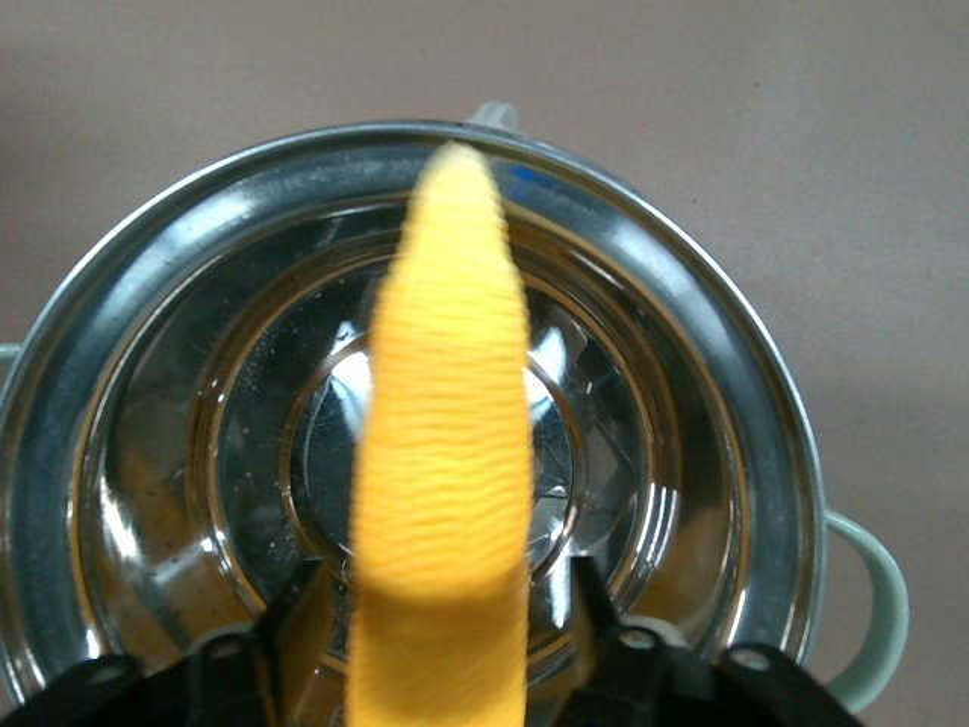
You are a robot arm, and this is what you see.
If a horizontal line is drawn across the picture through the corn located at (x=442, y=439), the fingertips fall below it.
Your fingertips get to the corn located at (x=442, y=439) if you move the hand 0 centimeters to the left, 4 centimeters up and 1 centimeter back.
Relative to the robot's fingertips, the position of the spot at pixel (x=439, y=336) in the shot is higher.
